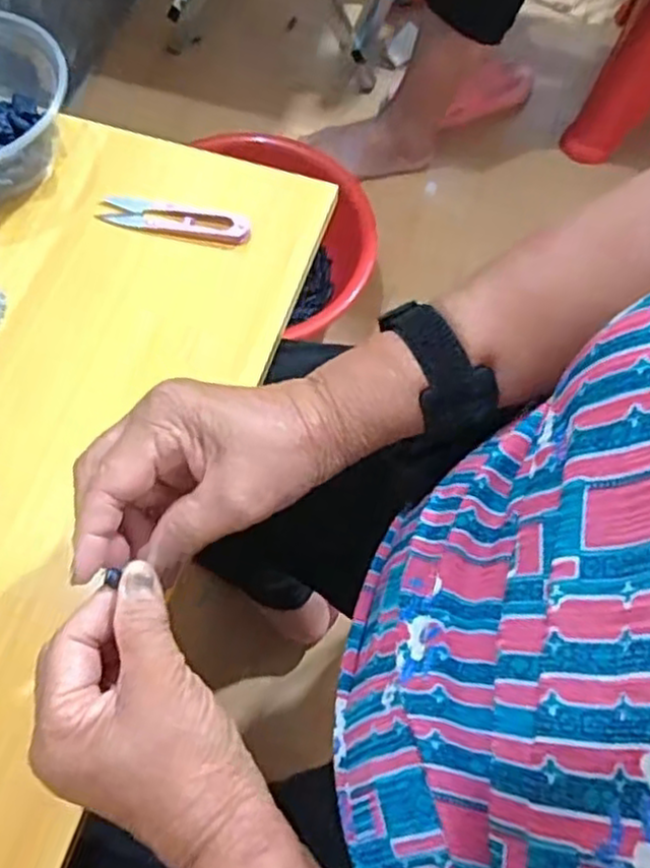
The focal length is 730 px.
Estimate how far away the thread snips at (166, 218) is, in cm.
48.3
